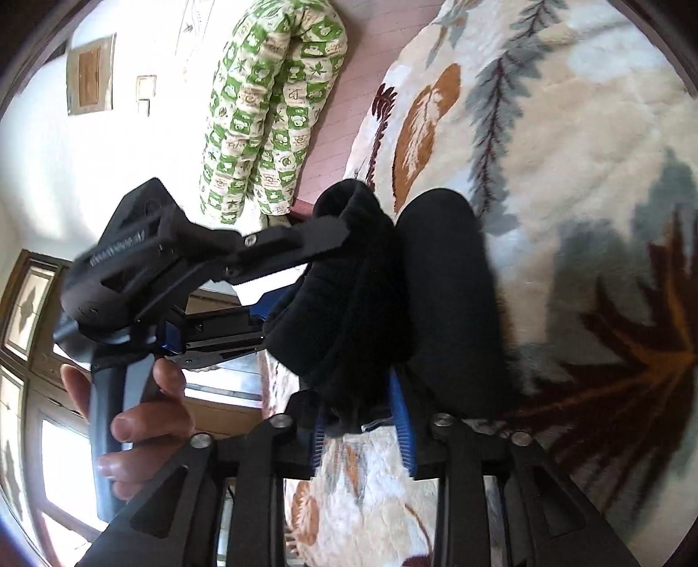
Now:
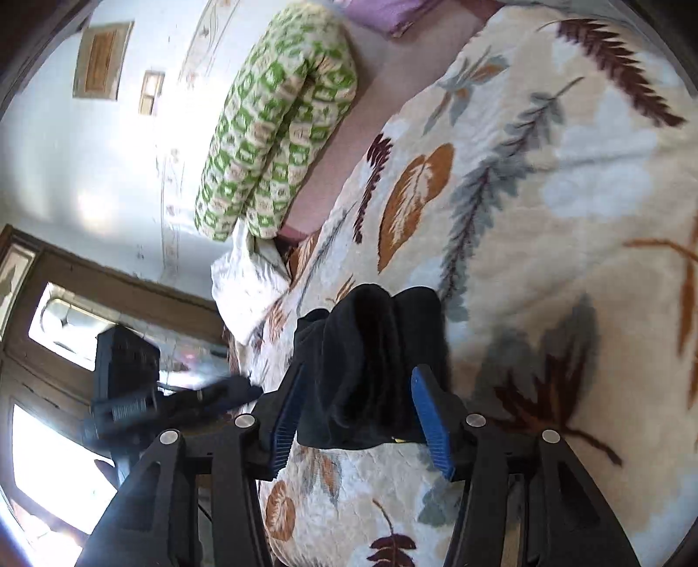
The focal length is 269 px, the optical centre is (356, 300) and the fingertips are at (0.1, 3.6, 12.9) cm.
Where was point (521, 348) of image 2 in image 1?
[607, 243]
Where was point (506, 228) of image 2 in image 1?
[540, 110]
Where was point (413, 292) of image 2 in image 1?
[433, 196]
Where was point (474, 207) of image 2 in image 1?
[495, 105]
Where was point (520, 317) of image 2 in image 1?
[593, 201]
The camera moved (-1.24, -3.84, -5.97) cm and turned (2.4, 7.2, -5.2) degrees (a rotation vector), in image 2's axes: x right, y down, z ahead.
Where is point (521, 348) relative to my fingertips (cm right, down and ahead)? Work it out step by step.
Same point in image 1: (607, 243)
Lens distortion: too large to triangulate
Depth by eye ≈ 13.5 cm
Right of the camera ≈ 9.8 cm
Down from the camera ≈ 2.9 cm
Offset = (right, down, depth) - fingertips = (9.8, 2.9, 13.5) - (0.1, 3.6, 12.9) = (9.7, -0.7, 0.6) cm
Would the fingertips close on that exact spot? no
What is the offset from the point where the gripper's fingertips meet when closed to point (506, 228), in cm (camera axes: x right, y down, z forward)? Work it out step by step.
Same point in image 1: (540, 110)
Lens distortion: too large to triangulate
Depth by eye ≈ 16.6 cm
Right of the camera ≈ 10.7 cm
Down from the camera ≈ -5.1 cm
Offset = (right, down, depth) - fingertips = (10.7, -5.1, 16.6) - (0.1, 3.6, 12.9) = (10.6, -8.7, 3.7) cm
Would the fingertips close on that exact spot? no
